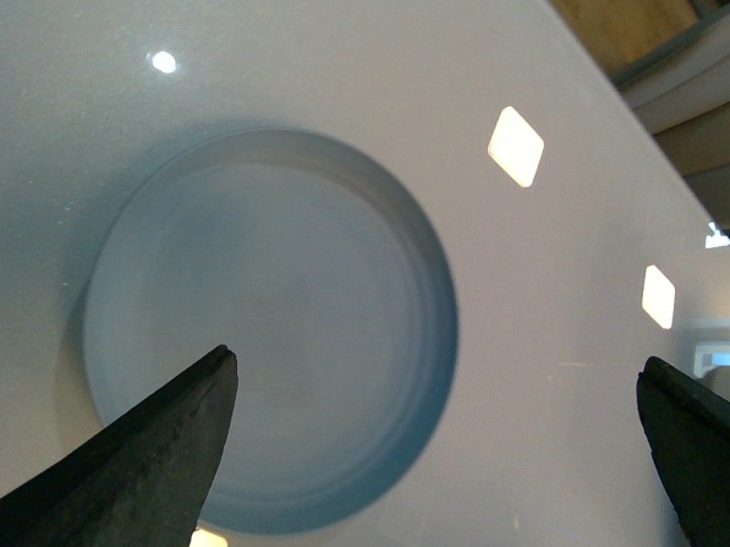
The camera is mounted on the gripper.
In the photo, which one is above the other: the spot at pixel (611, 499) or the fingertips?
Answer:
The fingertips appear above the spot at pixel (611, 499) in the photo.
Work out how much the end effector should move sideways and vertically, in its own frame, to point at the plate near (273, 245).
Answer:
To line the gripper up with the plate near (273, 245) in its own frame, it should move 7.3 centimetres to the left and 5.6 centimetres down.
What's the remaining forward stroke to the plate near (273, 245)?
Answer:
To be level with the plate near (273, 245), the gripper must still advance 16.2 centimetres.
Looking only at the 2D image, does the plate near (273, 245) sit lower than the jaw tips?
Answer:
No.
